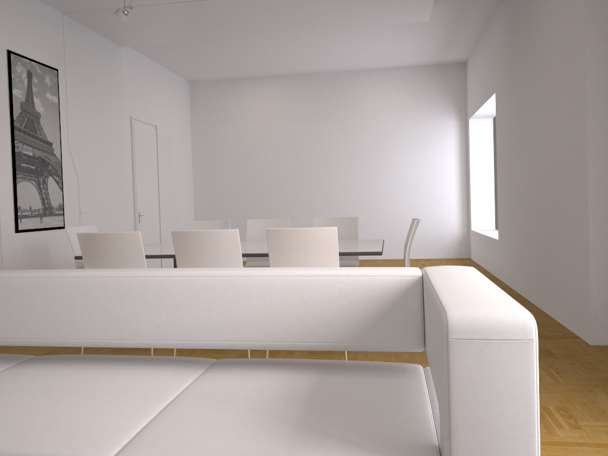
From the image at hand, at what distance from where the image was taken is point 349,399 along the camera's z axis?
1.50 meters

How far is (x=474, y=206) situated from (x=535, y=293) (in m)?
4.16

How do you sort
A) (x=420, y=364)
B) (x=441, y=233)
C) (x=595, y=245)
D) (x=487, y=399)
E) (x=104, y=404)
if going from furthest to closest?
1. (x=441, y=233)
2. (x=595, y=245)
3. (x=420, y=364)
4. (x=104, y=404)
5. (x=487, y=399)

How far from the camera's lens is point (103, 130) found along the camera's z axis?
6.79 metres

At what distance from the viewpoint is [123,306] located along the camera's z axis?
1.86 m

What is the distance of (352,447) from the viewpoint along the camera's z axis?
3.98 feet

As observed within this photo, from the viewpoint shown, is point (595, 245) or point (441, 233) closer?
point (595, 245)

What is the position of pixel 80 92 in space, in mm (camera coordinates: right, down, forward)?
(-2675, -1491, 6299)

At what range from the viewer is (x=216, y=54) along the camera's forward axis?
27.6 ft

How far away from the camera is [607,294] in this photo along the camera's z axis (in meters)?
3.76

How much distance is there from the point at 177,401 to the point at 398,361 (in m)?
2.30

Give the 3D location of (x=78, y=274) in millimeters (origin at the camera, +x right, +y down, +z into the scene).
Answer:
(-826, 211, 1924)

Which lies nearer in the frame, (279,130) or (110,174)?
(110,174)

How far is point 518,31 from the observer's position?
5.61 metres

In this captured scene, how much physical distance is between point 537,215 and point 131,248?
373 cm

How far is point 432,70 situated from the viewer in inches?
373

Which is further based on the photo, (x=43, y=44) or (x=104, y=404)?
(x=43, y=44)

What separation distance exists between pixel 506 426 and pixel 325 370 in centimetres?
79

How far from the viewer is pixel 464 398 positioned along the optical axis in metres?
1.07

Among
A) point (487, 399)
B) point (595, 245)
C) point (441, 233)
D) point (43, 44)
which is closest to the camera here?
point (487, 399)

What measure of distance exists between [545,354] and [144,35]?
5.95 m

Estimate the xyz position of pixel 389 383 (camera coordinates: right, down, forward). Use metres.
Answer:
(0.27, 0.52, 1.63)

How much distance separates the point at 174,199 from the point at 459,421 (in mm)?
8756
